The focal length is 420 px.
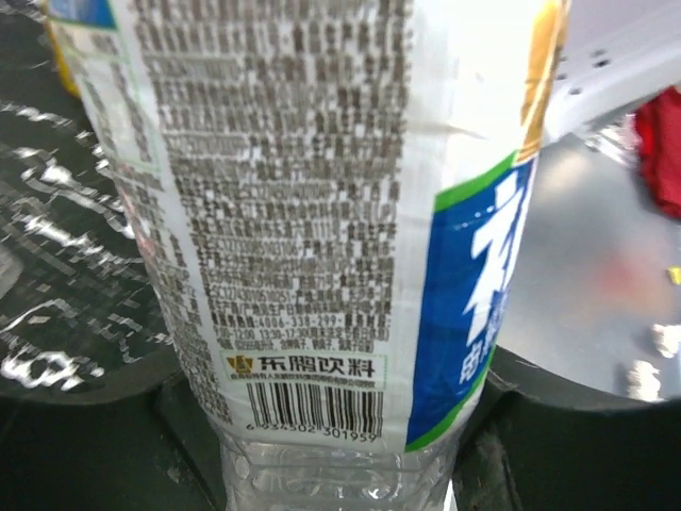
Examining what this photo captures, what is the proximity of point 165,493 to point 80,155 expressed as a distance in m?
0.369

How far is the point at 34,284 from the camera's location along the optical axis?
0.312 meters

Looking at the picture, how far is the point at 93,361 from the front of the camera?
308mm

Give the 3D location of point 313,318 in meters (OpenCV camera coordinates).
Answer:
(-0.005, 0.010, 0.067)

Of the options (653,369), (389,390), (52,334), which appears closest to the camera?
(389,390)

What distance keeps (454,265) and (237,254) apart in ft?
0.106

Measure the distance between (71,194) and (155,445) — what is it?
0.345 meters

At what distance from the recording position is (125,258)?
343 millimetres

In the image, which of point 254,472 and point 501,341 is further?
point 501,341

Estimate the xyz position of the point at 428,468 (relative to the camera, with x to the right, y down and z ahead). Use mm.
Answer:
(18, 44, 87)

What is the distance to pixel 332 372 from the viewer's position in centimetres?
7.3

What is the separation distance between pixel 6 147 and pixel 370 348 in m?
0.404

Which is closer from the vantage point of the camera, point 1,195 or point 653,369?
point 1,195

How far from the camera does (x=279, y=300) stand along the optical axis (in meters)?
0.065

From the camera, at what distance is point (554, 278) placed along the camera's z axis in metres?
0.529

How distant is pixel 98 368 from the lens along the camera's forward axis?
0.308 metres

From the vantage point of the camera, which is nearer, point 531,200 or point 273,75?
point 273,75

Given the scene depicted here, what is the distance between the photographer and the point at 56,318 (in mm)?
309

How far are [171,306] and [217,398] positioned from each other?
0.022 metres

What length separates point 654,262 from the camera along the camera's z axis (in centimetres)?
62.8

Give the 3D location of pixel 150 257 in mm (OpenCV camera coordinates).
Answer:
(-30, 0, 65)

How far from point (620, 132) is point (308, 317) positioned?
86.1 cm

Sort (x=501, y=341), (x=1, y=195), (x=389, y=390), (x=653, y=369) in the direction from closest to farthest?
1. (x=389, y=390)
2. (x=1, y=195)
3. (x=501, y=341)
4. (x=653, y=369)
